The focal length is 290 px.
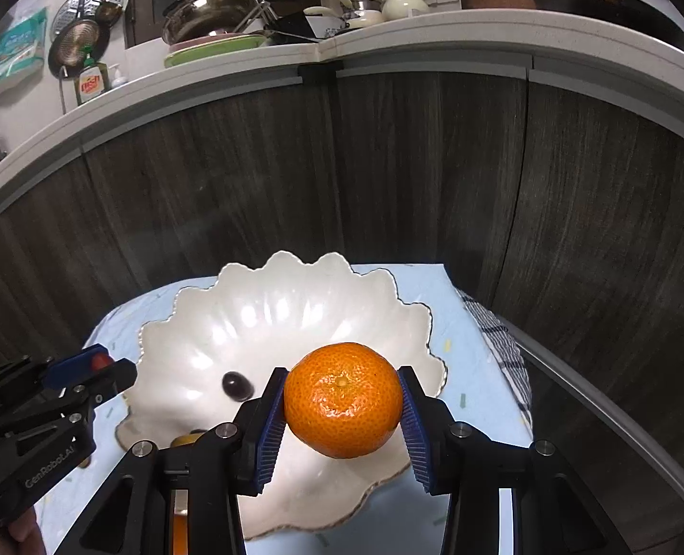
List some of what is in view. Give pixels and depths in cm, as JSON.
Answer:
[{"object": "checked towel", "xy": [500, 346], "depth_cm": 27.8}, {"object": "orange mandarin", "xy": [343, 400], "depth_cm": 8.7}, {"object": "dark grape", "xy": [235, 385], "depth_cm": 23.9}]

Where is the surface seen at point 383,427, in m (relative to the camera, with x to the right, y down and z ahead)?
(0.014, 0.048, 0.086)

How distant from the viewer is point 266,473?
67mm

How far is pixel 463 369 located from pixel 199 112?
0.508 meters

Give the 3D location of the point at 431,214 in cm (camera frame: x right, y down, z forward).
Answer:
(13.0, -9.4, 40.9)

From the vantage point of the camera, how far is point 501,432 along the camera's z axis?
19.6cm

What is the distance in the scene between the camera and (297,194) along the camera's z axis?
558 millimetres

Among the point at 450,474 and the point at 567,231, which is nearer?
the point at 450,474

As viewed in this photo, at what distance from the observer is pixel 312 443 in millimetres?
88

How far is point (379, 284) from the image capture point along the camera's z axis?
28.2cm

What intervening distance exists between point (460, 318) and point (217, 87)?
48.8 centimetres

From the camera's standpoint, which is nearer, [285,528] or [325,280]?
[285,528]

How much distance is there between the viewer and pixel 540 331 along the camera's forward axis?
0.310 meters

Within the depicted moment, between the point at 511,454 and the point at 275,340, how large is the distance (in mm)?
274

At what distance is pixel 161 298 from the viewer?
0.395 meters

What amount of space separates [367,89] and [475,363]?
1.359ft

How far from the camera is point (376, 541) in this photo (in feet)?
0.476

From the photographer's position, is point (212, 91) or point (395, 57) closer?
point (395, 57)
